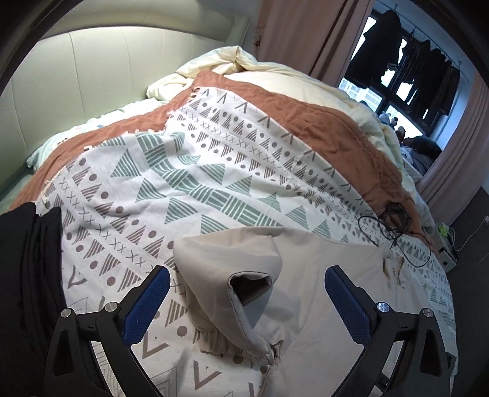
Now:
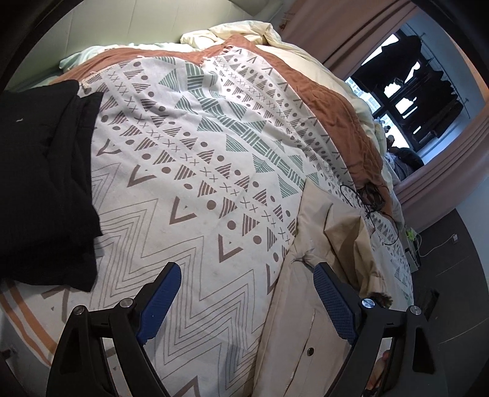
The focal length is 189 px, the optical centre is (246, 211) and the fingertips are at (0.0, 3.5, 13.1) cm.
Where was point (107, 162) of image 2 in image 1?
[77, 297]
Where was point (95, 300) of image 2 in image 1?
out of view
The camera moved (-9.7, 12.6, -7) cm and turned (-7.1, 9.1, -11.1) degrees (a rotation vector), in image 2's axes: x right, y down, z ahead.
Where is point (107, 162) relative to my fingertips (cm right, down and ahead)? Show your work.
In image 1: (77, 297)
Lens distortion: too large to triangulate
Depth by eye: about 21.4 cm
Right of the camera: about -20.2 cm
Down from the camera: about -7.1 cm
Offset = (right, down, depth) - fingertips = (-20.2, -7.1, 21.4) - (0.0, 3.5, 13.1) = (-20.2, -10.6, 8.3) cm
Between the fingers? no
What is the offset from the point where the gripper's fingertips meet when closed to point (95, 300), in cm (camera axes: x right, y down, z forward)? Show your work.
In image 1: out of view, so can't triangulate
Depth by eye: about 12.6 cm
Right of the camera: about -14.9 cm
Down from the camera: about 8.9 cm
Offset = (right, down, depth) - fingertips = (-14.9, 8.9, 12.6) - (0.0, 3.5, 13.1) = (-14.9, 5.4, -0.5) cm
Between the fingers? no
